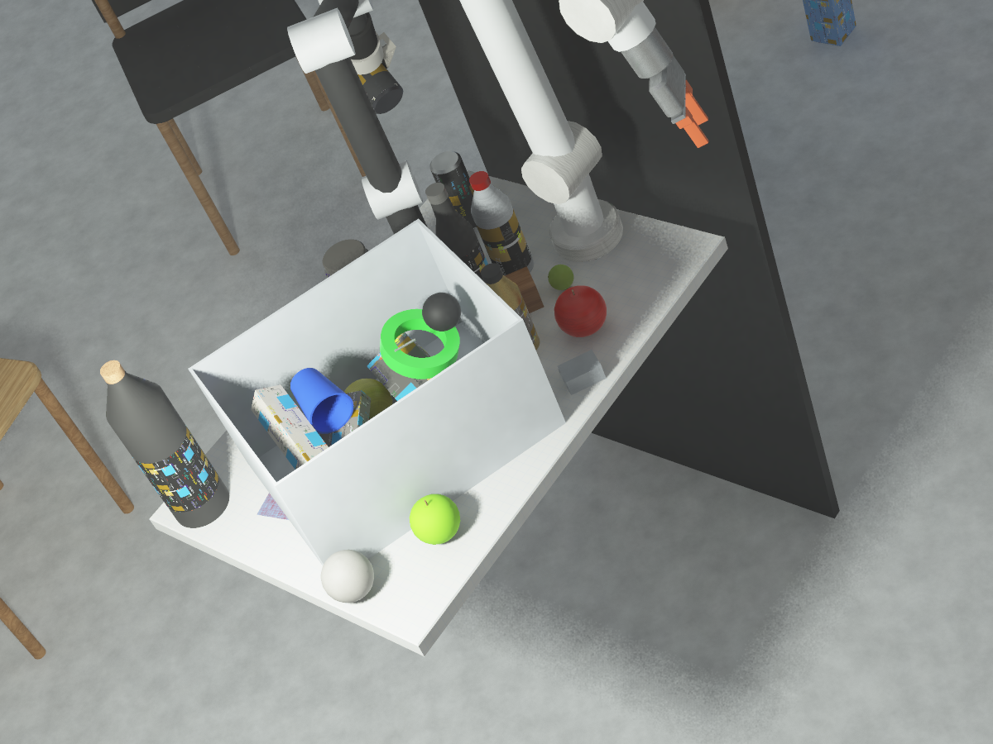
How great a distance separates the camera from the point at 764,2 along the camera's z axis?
14.349ft

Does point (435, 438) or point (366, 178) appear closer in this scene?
point (435, 438)

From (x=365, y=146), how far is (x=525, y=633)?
111.8 centimetres

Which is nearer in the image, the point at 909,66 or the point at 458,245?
the point at 458,245

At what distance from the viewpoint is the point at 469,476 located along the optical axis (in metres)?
2.467

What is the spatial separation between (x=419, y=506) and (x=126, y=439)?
425 millimetres

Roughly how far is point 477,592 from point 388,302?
95.1 centimetres

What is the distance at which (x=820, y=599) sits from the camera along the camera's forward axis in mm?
3151

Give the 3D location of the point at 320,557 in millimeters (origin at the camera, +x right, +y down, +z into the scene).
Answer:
(-242, 255, 2400)

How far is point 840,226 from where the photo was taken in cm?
376.8

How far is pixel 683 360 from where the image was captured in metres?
3.157

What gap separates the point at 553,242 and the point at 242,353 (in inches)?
20.92

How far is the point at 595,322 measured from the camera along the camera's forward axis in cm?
257.6

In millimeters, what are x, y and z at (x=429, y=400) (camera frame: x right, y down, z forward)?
(-91, 38, 2348)

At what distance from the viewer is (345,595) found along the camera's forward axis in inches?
93.06

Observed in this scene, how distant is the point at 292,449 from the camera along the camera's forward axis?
7.958 feet

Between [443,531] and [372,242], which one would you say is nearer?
[443,531]
